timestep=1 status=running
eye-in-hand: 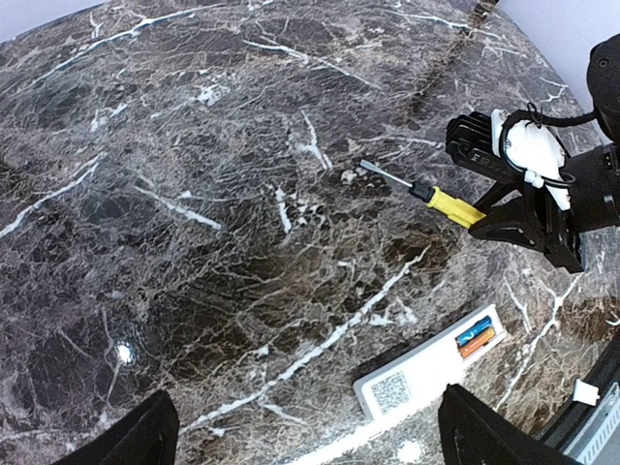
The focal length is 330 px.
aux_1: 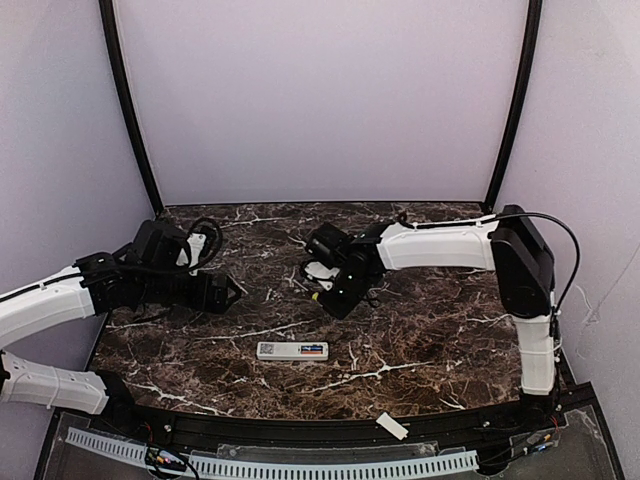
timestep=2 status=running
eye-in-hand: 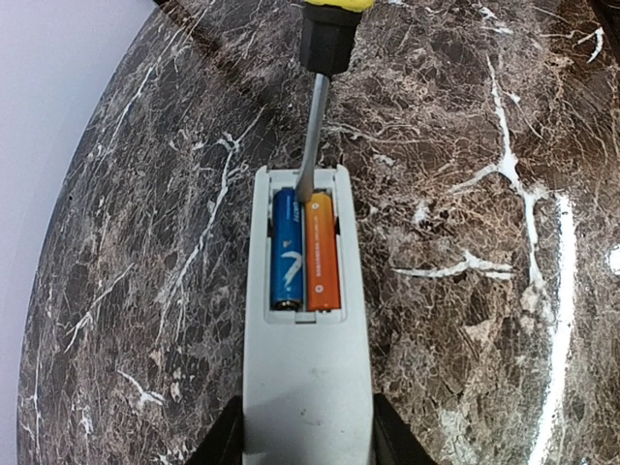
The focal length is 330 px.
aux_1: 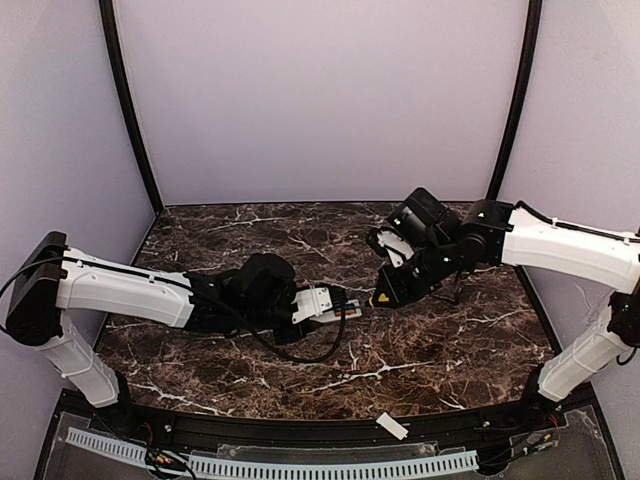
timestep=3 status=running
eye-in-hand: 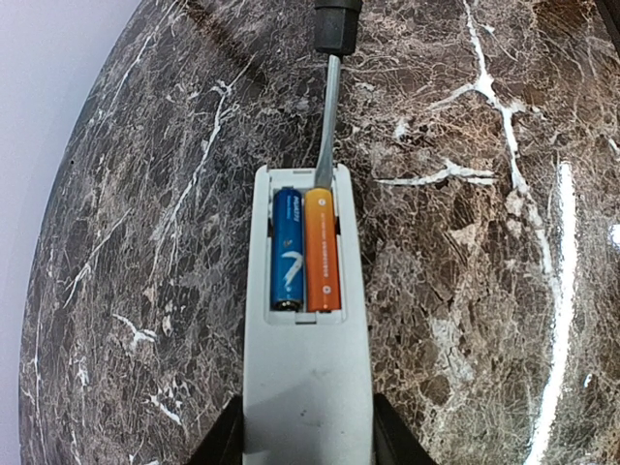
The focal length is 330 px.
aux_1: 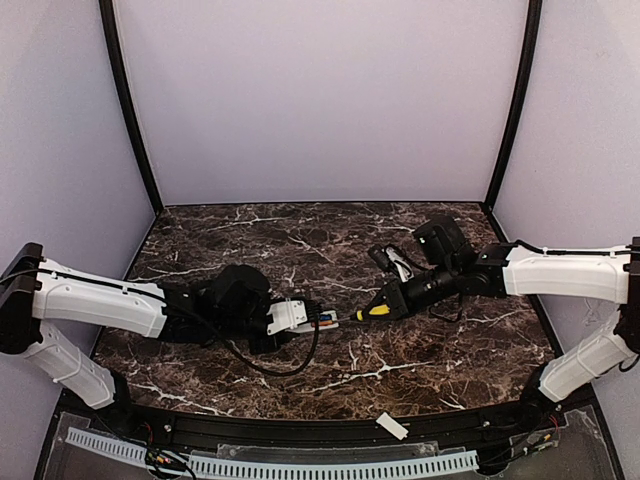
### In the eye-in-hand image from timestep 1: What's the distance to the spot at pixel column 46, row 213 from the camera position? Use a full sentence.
The camera depth at the spot at pixel column 46, row 213 is 9.1 in.

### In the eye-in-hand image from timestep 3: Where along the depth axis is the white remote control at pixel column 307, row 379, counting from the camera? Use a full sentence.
The white remote control at pixel column 307, row 379 appears at a camera distance of 3.3 in.

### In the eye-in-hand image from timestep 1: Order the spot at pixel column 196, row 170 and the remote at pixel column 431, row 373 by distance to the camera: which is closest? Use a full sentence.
Between the spot at pixel column 196, row 170 and the remote at pixel column 431, row 373, the lens is nearest to the remote at pixel column 431, row 373.

